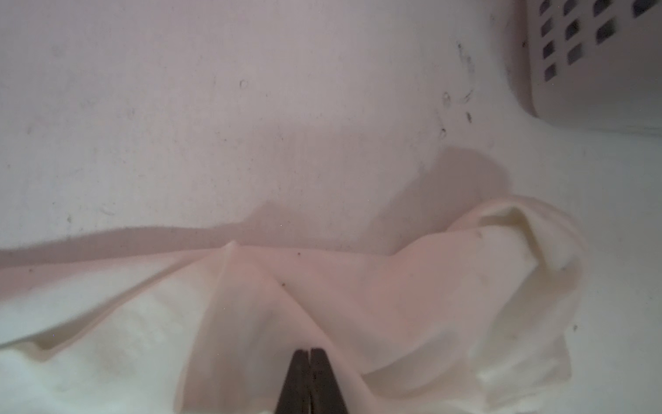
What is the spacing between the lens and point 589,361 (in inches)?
6.21

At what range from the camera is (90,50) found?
0.367ft

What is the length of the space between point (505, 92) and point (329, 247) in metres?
0.118

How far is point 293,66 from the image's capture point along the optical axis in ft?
0.434

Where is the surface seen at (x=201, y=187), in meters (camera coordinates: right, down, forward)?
(-0.055, -0.008, 0.118)

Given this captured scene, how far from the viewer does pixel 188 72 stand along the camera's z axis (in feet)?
0.396

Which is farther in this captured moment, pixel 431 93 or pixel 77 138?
pixel 431 93

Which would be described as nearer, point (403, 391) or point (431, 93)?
point (403, 391)

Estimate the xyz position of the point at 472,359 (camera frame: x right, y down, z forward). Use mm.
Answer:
(52, 54, 117)

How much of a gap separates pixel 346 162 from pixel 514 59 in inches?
4.20

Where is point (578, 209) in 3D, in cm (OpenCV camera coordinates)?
(12.6, 0.1, 16.3)

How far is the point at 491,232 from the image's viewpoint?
117mm

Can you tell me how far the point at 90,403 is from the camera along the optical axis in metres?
0.090

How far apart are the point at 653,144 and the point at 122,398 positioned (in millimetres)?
274

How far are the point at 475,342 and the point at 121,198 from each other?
14.5cm

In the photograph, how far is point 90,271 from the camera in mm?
94

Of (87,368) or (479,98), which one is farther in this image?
(479,98)

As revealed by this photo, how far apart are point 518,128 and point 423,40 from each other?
0.211ft

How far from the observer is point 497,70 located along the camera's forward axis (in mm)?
157

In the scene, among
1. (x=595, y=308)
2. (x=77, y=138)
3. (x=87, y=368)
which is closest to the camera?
(x=87, y=368)

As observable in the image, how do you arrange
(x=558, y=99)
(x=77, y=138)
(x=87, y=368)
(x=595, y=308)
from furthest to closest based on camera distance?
1. (x=595, y=308)
2. (x=558, y=99)
3. (x=77, y=138)
4. (x=87, y=368)

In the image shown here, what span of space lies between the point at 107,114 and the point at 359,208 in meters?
0.112

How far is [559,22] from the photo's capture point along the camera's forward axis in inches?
5.36
